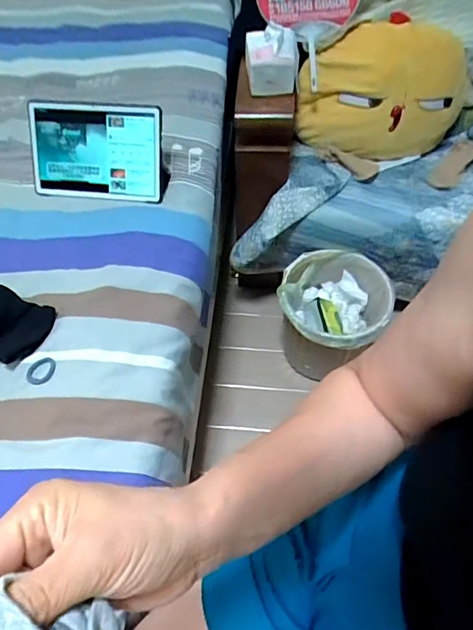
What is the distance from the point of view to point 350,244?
1.082 m

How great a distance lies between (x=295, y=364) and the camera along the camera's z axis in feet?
4.053

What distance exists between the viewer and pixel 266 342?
4.230ft

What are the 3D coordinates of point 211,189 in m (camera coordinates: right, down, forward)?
(-0.050, -0.251, 0.904)

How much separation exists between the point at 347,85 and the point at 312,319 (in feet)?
1.770

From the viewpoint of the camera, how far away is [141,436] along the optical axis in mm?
588

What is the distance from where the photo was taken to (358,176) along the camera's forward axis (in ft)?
3.623

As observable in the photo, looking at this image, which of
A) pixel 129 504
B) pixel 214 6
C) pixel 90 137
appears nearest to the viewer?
pixel 129 504

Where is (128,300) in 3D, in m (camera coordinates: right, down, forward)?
(-0.174, -0.023, 0.730)

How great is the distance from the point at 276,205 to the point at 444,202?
1.286ft

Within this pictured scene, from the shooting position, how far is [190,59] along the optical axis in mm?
1144

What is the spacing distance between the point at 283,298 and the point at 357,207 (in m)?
0.279

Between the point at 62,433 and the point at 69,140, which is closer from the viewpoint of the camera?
the point at 62,433

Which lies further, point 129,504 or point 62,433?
point 62,433

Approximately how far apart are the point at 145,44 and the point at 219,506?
133.1 centimetres

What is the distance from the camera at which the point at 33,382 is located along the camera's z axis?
0.619 metres

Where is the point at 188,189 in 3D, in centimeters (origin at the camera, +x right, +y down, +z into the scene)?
(-9.3, -24.3, 87.3)

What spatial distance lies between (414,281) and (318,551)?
2.881 feet

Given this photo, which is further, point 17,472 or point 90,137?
point 90,137

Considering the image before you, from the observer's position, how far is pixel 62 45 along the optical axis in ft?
4.243

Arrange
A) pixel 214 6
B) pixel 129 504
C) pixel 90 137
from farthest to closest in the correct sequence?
pixel 214 6, pixel 90 137, pixel 129 504

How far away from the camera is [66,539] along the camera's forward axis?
7.53 inches

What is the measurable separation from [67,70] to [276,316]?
861 mm
